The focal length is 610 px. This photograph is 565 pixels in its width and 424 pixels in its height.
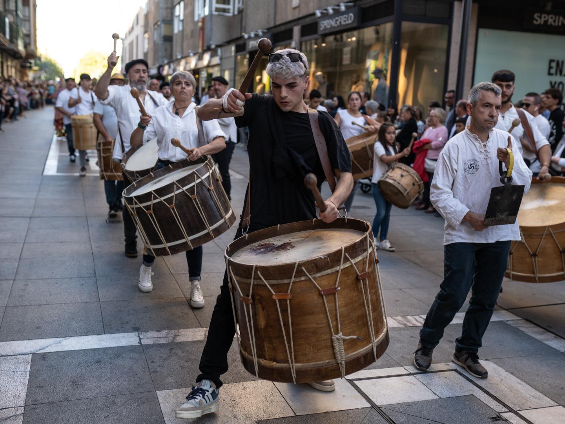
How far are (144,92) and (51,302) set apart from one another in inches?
110

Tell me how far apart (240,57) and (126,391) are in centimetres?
2573

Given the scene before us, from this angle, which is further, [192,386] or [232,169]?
[232,169]

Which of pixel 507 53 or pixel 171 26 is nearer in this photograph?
pixel 507 53

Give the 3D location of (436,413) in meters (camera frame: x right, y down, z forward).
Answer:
(0.92, 1.20, 3.63)

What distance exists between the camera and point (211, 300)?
556cm

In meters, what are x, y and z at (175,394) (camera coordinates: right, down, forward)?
(-0.65, 1.12, 3.74)

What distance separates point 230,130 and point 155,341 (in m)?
5.28

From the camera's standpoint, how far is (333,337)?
2.83 m

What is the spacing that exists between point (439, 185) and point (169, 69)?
145 ft

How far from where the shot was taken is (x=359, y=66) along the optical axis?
17.4 meters

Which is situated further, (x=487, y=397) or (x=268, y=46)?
(x=487, y=397)

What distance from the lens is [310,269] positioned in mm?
2713

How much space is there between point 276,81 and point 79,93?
11810 mm

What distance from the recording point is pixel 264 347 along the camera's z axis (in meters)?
2.92

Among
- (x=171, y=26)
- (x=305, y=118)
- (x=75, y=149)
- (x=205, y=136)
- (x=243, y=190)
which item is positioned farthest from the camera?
(x=171, y=26)

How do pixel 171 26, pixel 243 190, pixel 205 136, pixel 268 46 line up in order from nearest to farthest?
1. pixel 268 46
2. pixel 205 136
3. pixel 243 190
4. pixel 171 26

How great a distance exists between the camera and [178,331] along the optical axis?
15.6 feet

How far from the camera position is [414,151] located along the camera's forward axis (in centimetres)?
1085

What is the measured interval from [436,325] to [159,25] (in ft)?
148

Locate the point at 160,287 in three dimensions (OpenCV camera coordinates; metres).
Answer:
(-1.17, 0.72, 5.87)

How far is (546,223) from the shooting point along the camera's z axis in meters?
5.04

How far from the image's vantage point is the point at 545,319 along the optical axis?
17.9 feet
